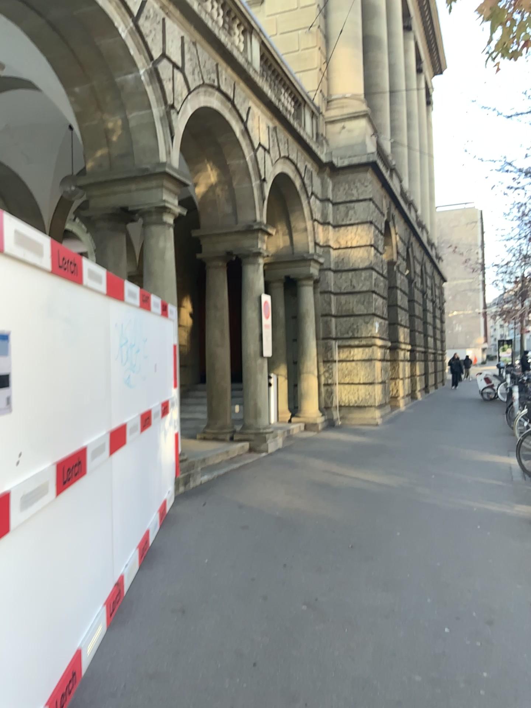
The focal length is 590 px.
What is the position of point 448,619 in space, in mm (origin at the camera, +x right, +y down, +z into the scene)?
(1070, 1591, 3447)

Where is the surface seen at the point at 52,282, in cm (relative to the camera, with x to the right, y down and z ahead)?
(-92, -28, 257)

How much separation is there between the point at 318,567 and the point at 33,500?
8.27ft

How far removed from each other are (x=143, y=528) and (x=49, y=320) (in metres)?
2.72

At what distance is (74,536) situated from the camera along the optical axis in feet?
9.45

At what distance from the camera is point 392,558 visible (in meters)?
4.40

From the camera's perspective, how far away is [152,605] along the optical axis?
3660 millimetres

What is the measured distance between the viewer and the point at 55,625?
257 cm

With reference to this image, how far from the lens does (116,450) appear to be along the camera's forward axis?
3.78 metres

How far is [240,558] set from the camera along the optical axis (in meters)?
4.43

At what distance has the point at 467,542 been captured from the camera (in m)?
4.74

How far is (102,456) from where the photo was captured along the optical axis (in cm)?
344

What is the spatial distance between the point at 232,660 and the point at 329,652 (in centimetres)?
51

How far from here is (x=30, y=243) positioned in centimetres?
226

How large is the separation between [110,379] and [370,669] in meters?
2.14

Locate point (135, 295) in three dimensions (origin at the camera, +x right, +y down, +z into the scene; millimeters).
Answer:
(-1026, -401, 4715)
